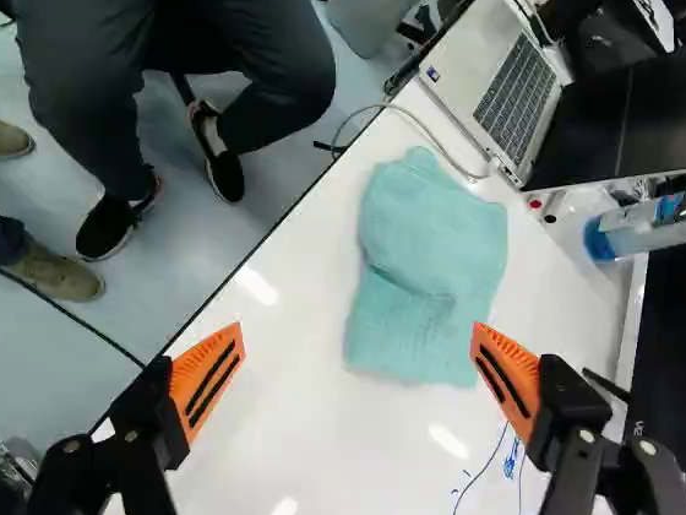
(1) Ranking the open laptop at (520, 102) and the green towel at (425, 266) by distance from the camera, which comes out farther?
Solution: The more distant is the open laptop.
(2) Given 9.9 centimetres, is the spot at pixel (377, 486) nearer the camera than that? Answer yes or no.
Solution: no
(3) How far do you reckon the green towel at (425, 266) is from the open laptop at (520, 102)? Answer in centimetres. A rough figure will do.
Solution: I get 37 centimetres.
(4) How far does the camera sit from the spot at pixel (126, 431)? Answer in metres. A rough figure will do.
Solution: The spot at pixel (126, 431) sits about 0.10 metres away.
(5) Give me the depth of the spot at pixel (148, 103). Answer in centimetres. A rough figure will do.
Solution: It's 98 centimetres away.
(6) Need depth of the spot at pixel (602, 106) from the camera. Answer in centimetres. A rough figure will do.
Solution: Depth: 44 centimetres.
